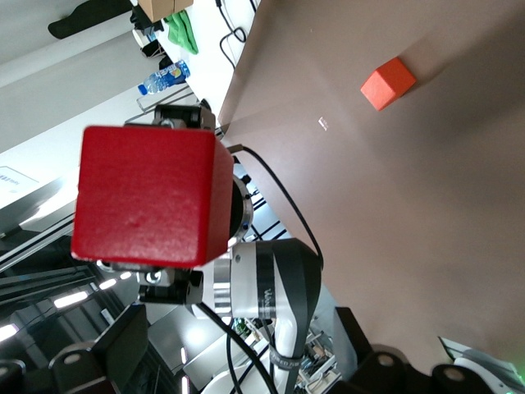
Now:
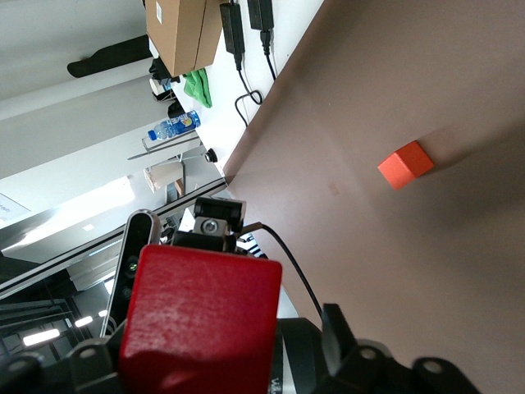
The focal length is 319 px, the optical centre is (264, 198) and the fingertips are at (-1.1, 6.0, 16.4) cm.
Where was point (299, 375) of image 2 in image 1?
[290, 287]
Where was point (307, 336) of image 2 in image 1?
[296, 252]
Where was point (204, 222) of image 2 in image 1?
[161, 122]
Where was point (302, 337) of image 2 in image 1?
[291, 253]
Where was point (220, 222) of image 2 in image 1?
[176, 121]
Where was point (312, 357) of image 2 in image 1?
[298, 268]
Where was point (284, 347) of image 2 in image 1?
[275, 263]
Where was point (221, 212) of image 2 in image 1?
[181, 115]
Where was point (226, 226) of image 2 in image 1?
[184, 126]
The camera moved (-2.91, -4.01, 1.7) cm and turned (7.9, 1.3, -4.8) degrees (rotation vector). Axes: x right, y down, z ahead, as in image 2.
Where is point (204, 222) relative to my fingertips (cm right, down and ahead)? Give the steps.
In image 1: (161, 122)
Lens distortion: small
With the camera's turn undone = (161, 122) rotated by (-7.9, -1.3, 4.8) degrees = (160, 158)
Parallax in y = 158 - 222 = -64 px
Pixels from centre = 158 - 198 = -40 px
Depth = (focal length × move down - pixels from centre × move ahead) / parallax = (319 × (-4.01) - (-40) × 1.7) / (-64) = (-1279.19 - (-68)) / (-64) = -1211.19 / (-64) = 18.9 cm
Right of the camera = (x - centre x) × depth / focal length = (204 - 264) × 18.9 / 319 = -3.6 cm
Down from the camera = (y - centre y) × depth / focal length = (222 - 198) × 18.9 / 319 = 1.4 cm
Offset = (right, down, depth) - fingertips = (-3.6, 1.4, 18.9) - (-1.1, 6.0, 16.4) = (-2.5, -4.6, 2.5) cm
If I closed now, would that point be between the fingertips? no
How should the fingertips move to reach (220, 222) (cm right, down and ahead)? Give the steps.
In image 1: (176, 121)
Lens distortion: small
With the camera's turn undone = (176, 121) rotated by (-7.9, -1.3, 4.8) degrees = (175, 159)
Parallax in y = 159 - 222 = -63 px
Pixels from centre = 159 - 198 = -39 px
Depth = (focal length × move down - pixels from centre × move ahead) / parallax = (319 × (-4.01) - (-39) × 1.7) / (-63) = (-1279.19 - (-66.3)) / (-63) = -1212.89 / (-63) = 19.3 cm
Right of the camera = (x - centre x) × depth / focal length = (220 - 264) × 19.3 / 319 = -2.7 cm
Down from the camera = (y - centre y) × depth / focal length = (222 - 198) × 19.3 / 319 = 1.5 cm
Offset = (right, down, depth) - fingertips = (-2.7, 1.5, 19.3) - (-1.1, 6.0, 16.4) = (-1.6, -4.5, 2.9) cm
If I closed now, would that point be between the fingertips? no
